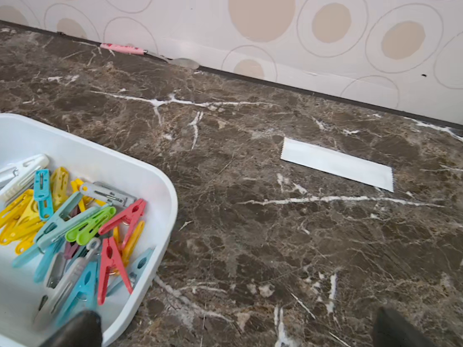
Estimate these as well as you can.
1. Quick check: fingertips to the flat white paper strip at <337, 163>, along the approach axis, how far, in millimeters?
294 millimeters.
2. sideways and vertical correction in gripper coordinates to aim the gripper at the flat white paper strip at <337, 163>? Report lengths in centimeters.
Right: 14.1 centimeters, down: 8.8 centimeters.
